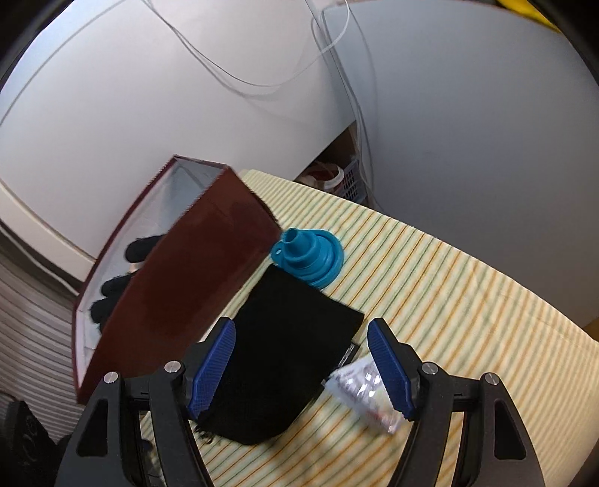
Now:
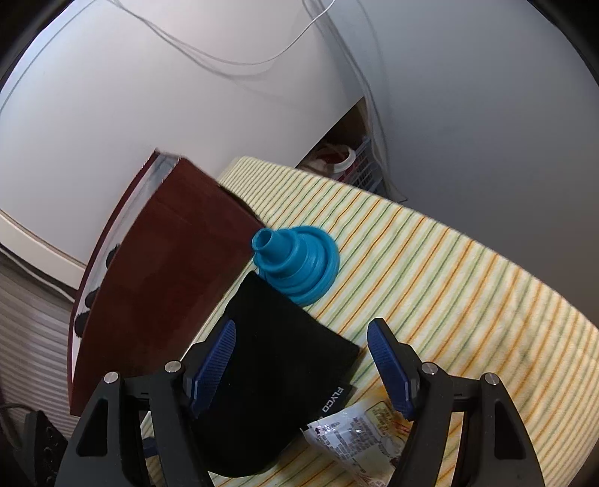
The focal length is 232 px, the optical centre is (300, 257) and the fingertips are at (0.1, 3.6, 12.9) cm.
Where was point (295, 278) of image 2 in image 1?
[311, 268]
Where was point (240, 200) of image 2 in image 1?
[265, 205]
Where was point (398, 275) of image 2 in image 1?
[388, 266]
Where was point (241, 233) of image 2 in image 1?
[262, 232]
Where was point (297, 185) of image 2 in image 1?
[306, 197]
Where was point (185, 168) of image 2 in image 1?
[229, 175]
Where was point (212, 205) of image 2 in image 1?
[241, 207]
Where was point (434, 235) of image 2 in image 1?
[413, 238]
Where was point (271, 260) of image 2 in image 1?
[294, 253]
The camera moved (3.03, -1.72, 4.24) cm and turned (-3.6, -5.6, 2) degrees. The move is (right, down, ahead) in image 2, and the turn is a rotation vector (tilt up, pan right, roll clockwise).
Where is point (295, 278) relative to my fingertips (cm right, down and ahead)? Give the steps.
Same point in image 1: (311, 268)
Lens distortion: small
Without the rotation = (311, 268) rotated by (3.6, 5.6, -2) degrees = (334, 253)
Parallax in x = 334 - 295 = 39 px
Pixels from centre = 334 - 300 = 34 px
Depth = (focal length * move right - pixels from centre * move ahead) / parallax = (232 * 3.03 - 34 * 4.24) / 39 = (702.96 - 144.16) / 39 = 558.8 / 39 = 14.3 cm
Right of the camera = (x - centre x) * depth / focal length = (295 - 300) * 14.3 / 232 = -0.3 cm
Down from the camera = (y - centre y) * depth / focal length = (278 - 257) * 14.3 / 232 = 1.3 cm
Offset = (right, down, depth) - fingertips = (-0.3, 1.3, 14.3) - (0.1, 3.6, 12.9) = (-0.4, -2.3, 1.4) cm
Would closing now pinch that exact spot? no
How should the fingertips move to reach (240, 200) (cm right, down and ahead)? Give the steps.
Same point in image 1: (265, 205)
Lens distortion: small
Without the rotation = (265, 205) rotated by (3.6, 5.6, -2) degrees = (286, 191)
Parallax in x = 286 - 240 = 46 px
Pixels from centre = 286 - 300 = -14 px
Depth = (focal length * move right - pixels from centre * move ahead) / parallax = (232 * 3.03 - (-14) * 4.24) / 46 = (702.96 - (-59.36)) / 46 = 762.32 / 46 = 16.6 cm
Right of the camera ≈ -4.4 cm
Down from the camera ≈ -4.3 cm
Offset = (right, down, depth) - fingertips = (-4.4, -4.3, 16.6) - (0.1, 3.6, 12.9) = (-4.5, -7.9, 3.7) cm
Would closing now pinch that exact spot? no
